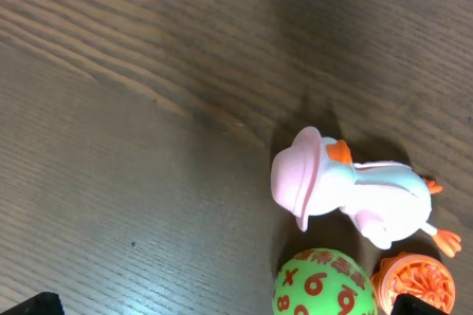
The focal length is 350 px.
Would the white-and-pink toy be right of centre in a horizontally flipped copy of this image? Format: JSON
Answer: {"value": "no"}
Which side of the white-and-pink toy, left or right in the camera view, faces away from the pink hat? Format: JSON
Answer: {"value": "right"}
